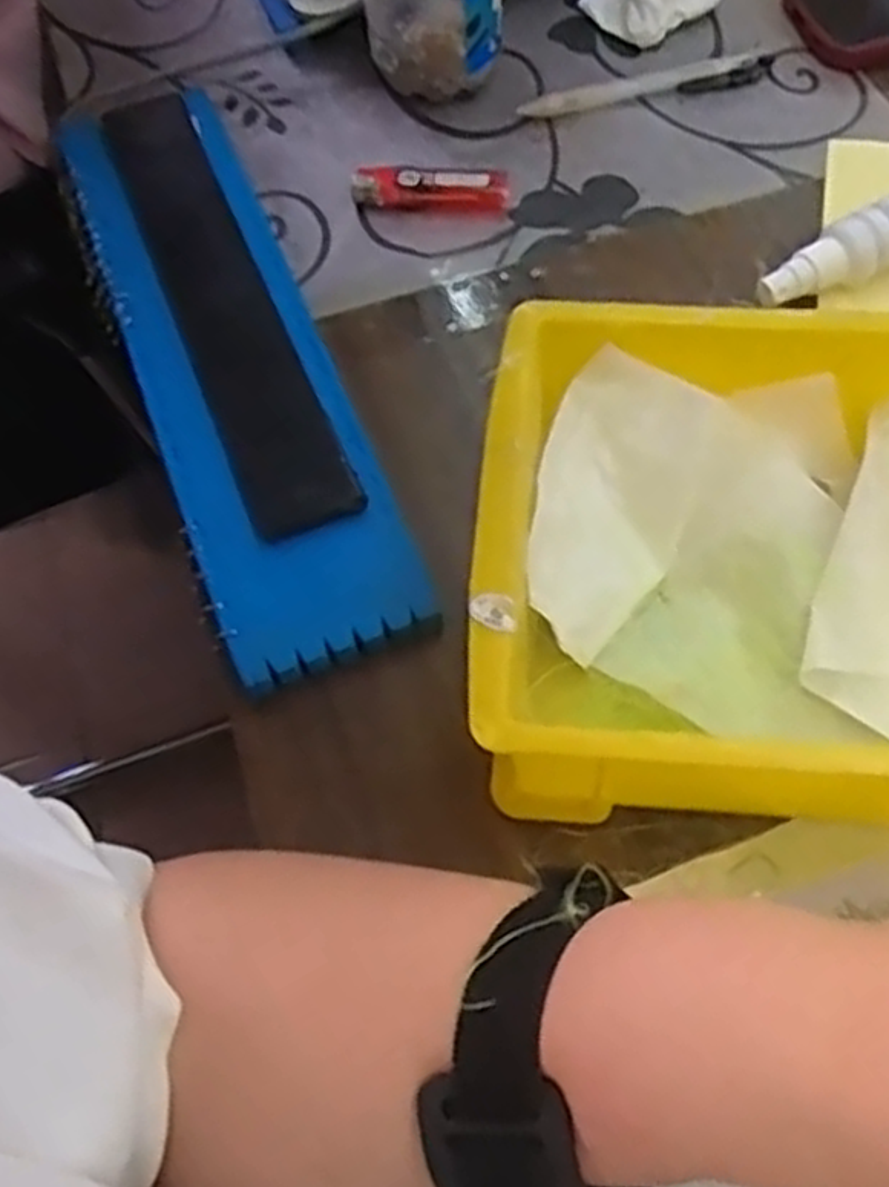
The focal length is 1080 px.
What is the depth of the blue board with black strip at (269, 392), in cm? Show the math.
Edge pixels: (124, 105), (345, 660)
Actual span across the line of sight ≈ 26.2 cm
Span in pixels = sqrt((345 - 124)^2 + (660 - 105)^2) = 597 px
Distance from the camera = focal length * actual span / span in pixels = 1080 * 26.2 / 597 = 47.4 cm
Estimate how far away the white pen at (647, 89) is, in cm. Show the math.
Edge pixels: (517, 112), (775, 54)
Actual span across the line of sight ≈ 13.7 cm
Span in pixels = sqrt((775 - 517)^2 + (112 - 54)^2) = 264 px
Distance from the camera = focal length * actual span / span in pixels = 1080 * 13.7 / 264 = 56.0 cm
